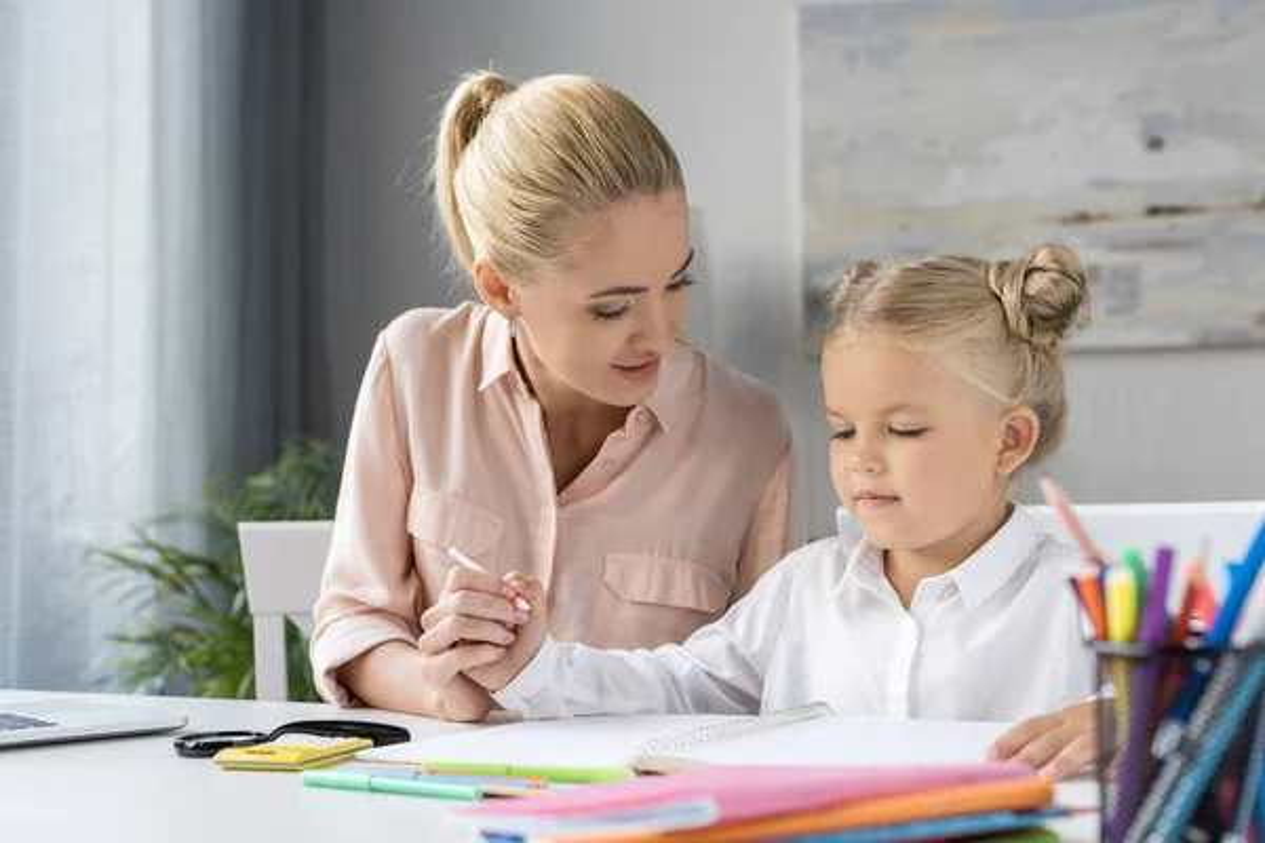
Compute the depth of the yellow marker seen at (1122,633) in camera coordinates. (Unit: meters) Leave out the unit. 1.09
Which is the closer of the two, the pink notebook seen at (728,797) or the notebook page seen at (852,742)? pink notebook
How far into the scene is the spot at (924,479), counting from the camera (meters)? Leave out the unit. 1.81
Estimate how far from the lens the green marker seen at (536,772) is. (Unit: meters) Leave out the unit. 1.44
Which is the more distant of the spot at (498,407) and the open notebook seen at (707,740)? spot at (498,407)
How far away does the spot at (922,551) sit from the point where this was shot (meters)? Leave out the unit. 1.87
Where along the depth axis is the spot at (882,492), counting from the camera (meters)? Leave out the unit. 1.81
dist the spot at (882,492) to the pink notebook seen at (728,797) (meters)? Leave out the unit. 0.71
